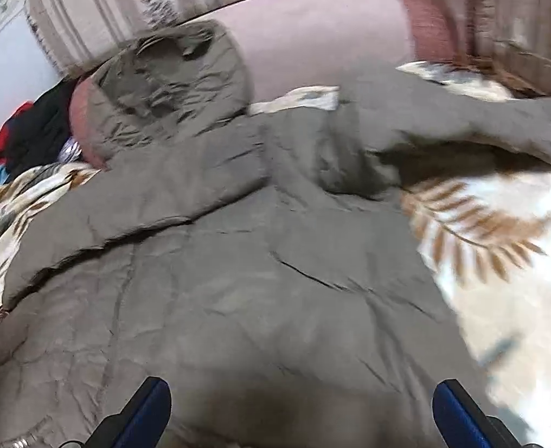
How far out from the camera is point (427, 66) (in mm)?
512

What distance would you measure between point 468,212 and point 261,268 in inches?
7.70

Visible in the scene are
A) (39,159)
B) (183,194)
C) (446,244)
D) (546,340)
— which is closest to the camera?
(546,340)

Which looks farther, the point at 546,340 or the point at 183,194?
the point at 183,194

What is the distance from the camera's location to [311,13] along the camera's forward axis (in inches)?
20.45

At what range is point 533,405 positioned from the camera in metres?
0.137

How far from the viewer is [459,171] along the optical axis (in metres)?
0.315

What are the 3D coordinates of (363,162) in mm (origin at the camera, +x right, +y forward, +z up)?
(70, 265, 52)

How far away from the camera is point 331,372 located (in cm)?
18.0

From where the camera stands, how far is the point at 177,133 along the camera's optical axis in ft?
1.549

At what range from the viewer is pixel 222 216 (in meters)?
0.336

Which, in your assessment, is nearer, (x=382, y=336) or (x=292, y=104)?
(x=382, y=336)

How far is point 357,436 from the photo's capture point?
0.487 feet

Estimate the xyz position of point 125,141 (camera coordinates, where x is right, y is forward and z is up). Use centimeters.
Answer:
(-24.2, 49.3, 14.2)

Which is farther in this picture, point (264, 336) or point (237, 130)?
point (237, 130)

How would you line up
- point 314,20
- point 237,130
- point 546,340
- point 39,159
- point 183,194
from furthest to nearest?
1. point 39,159
2. point 314,20
3. point 237,130
4. point 183,194
5. point 546,340

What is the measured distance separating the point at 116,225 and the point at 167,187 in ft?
0.242

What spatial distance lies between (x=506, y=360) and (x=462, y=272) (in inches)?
3.22

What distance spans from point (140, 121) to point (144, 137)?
5.0 cm

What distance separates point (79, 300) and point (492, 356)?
15.14 inches

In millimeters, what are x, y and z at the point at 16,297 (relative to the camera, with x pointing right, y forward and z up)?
(-355, 344, -77)

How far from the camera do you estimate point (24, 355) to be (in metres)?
0.280

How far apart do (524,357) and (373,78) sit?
29.3 centimetres
